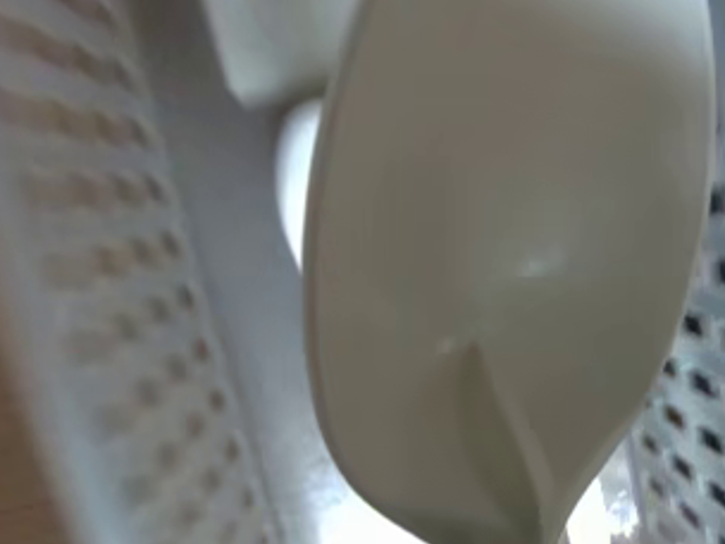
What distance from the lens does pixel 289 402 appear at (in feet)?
0.709

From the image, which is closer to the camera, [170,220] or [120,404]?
[120,404]

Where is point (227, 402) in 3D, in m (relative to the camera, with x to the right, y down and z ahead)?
(-0.035, 0.035, 0.214)

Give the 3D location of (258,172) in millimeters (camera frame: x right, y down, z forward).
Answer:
(-26, -25, 211)

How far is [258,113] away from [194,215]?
3.2 cm

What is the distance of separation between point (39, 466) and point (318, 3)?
0.142m

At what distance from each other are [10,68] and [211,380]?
0.290 ft

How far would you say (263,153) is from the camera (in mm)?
211

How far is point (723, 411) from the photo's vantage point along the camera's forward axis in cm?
15.2

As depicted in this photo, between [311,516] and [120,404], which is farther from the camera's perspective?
[311,516]

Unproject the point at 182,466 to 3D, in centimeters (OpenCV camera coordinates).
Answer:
(-3.7, 4.1, 16.9)

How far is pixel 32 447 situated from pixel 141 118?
0.301ft

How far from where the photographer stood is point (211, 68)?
21.0 centimetres

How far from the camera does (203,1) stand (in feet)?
0.684

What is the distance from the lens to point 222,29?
8.18 inches

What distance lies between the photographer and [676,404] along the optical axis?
179mm

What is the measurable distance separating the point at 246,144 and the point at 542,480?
0.471ft

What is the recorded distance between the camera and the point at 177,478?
163 mm

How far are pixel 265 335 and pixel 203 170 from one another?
0.149 feet

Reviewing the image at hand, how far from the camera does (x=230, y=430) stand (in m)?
0.211
